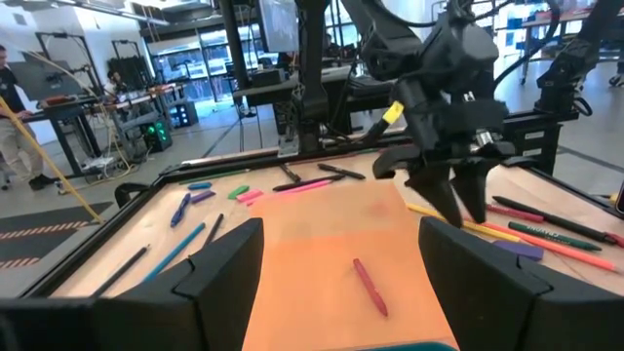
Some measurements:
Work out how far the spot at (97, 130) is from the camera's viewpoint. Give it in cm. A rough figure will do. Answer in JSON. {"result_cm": 410}
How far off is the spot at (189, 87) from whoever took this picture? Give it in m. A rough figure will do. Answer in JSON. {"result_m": 5.26}
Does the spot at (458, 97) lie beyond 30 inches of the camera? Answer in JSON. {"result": false}
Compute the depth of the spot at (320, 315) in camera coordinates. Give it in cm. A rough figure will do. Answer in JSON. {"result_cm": 31}
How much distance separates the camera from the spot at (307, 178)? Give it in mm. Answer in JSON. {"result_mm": 651}
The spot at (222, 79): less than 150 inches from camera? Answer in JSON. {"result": false}
